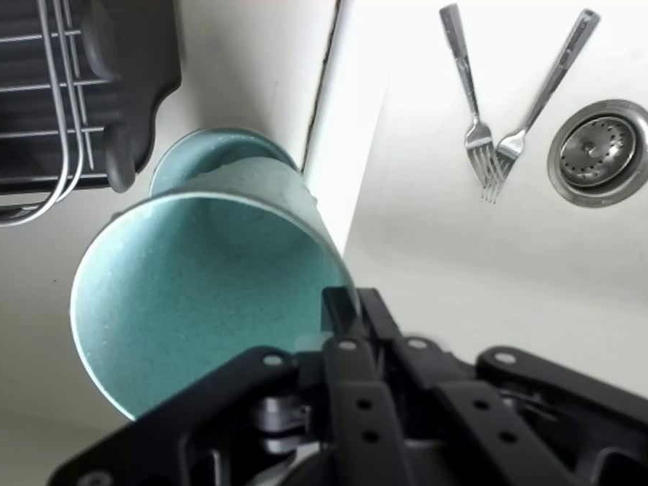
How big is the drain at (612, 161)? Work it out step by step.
True span: about 11.2 cm
Edges: (569, 118), (639, 188)
Span in pixels = sqrt((639 - 569)^2 + (188 - 118)^2) = 99 px
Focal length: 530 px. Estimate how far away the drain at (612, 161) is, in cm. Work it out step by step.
Depth = focal length * true span / span in pixels = 530 * 11.2 / 99 = 60.0 cm
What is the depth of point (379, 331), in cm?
14.0
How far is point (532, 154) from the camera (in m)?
0.57
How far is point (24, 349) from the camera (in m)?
0.47
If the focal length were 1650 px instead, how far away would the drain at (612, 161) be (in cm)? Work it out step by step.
Depth = focal length * true span / span in pixels = 1650 * 11.2 / 99 = 186.7 cm
